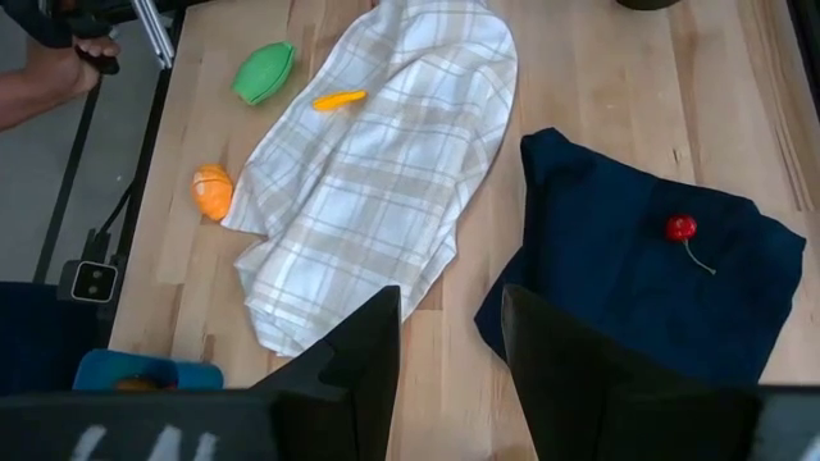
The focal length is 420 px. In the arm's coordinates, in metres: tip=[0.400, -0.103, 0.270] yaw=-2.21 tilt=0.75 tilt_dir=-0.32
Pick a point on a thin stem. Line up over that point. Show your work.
Thin stem: pixel (696, 260)
Where the gripper would land: (518, 355)
Gap right in the image: about 0.147 m
Gap up in the image: about 0.072 m
Image right, in the arm's axes = (cos(yaw), sin(yaw)) = (cos(-2.21), sin(-2.21)) = (-0.597, -0.803)
Image up, in the arm's axes = (-sin(yaw), cos(yaw)) = (0.803, -0.597)
Move = gap right * image right + gap up * image up = 0.147 * (-0.597, -0.803) + 0.072 * (0.803, -0.597) = (-0.030, -0.161) m
New position = tip + move = (0.400, -0.103) + (-0.030, -0.161) = (0.370, -0.264) m
Length of the move = sqrt((-0.030)^2 + (-0.161)^2) = 0.164 m
Lined up to begin with (within 0.02 m)? 0.164 >= 0.02, so no
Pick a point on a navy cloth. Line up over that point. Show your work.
Navy cloth: pixel (598, 261)
Where the gripper would land: (518, 355)
Gap right in the image: about 0.071 m
Gap up in the image: about 0.072 m
Image right, in the arm's axes = (cos(yaw), sin(yaw)) = (cos(-2.21), sin(-2.21)) = (-0.597, -0.803)
Image up, in the arm's axes = (-sin(yaw), cos(yaw)) = (0.803, -0.597)
Move = gap right * image right + gap up * image up = 0.071 * (-0.597, -0.803) + 0.072 * (0.803, -0.597) = (0.015, -0.100) m
New position = tip + move = (0.400, -0.103) + (0.015, -0.100) = (0.415, -0.203) m
Length of the move = sqrt(0.015^2 + (-0.100)^2) = 0.101 m
Lined up to begin with (within 0.02 m)? 0.101 >= 0.02, so no
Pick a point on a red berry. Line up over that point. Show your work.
Red berry: pixel (682, 226)
Where the gripper would land: (518, 355)
Gap right in the image: about 0.137 m
Gap up in the image: about 0.097 m
Image right, in the arm's axes = (cos(yaw), sin(yaw)) = (cos(-2.21), sin(-2.21)) = (-0.597, -0.803)
Image up, in the arm's axes = (-sin(yaw), cos(yaw)) = (0.803, -0.597)
Move = gap right * image right + gap up * image up = 0.137 * (-0.597, -0.803) + 0.097 * (0.803, -0.597) = (-0.004, -0.168) m
New position = tip + move = (0.400, -0.103) + (-0.004, -0.168) = (0.396, -0.271) m
Length of the move = sqrt((-0.004)^2 + (-0.168)^2) = 0.168 m
Lined up to begin with (within 0.02 m)? 0.168 >= 0.02, so no
